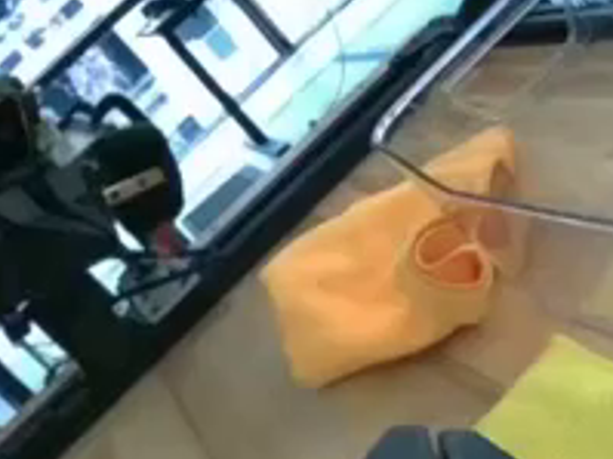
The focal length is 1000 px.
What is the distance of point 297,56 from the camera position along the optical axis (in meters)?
5.05

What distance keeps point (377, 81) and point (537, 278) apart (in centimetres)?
42.0

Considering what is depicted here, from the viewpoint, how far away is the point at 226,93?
4947 millimetres

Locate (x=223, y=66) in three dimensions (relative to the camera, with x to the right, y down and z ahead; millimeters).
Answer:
(-395, -784, 4979)

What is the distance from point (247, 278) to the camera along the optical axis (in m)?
0.76

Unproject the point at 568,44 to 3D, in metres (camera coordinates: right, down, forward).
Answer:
(0.174, -0.122, 0.668)

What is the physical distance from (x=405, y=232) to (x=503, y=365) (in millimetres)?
102

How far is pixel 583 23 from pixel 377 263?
257mm

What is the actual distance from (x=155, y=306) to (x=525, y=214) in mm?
347

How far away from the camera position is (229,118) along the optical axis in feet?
16.28

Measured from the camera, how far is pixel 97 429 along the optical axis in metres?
0.72

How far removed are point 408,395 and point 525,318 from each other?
0.06 metres

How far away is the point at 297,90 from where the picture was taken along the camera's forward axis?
498.2cm

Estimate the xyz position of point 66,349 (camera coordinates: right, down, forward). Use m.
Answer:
(-0.175, 0.089, 0.743)

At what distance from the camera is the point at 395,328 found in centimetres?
47.7

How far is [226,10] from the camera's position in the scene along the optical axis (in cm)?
494.3

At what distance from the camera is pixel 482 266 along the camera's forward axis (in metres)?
0.47
